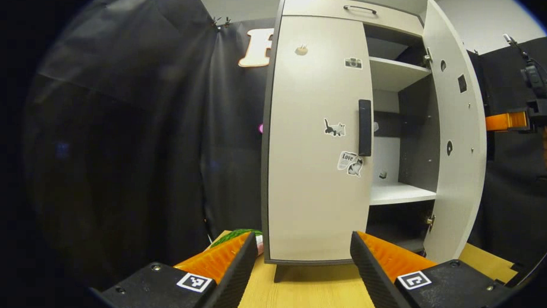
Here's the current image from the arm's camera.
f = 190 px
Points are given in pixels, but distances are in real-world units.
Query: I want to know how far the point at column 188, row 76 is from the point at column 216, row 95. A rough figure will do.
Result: 20 cm
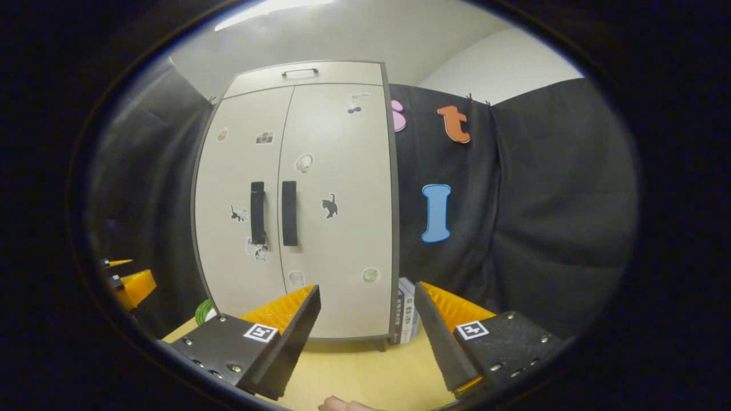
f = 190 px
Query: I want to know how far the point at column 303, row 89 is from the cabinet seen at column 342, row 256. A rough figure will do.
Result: 51 cm
